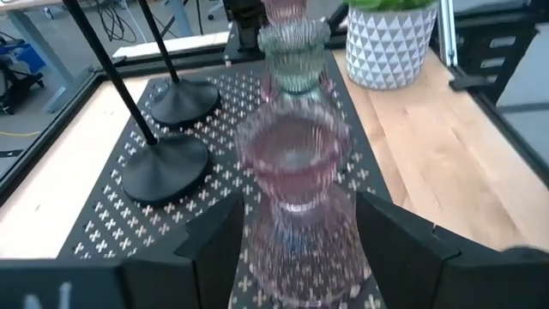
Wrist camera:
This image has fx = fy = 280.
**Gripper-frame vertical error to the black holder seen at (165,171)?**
Shift 0.023 metres down.

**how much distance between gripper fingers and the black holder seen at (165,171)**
I'd put it at 0.130 metres.

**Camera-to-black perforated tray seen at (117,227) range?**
Somewhere near 0.186 metres.

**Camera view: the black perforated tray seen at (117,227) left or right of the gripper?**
left

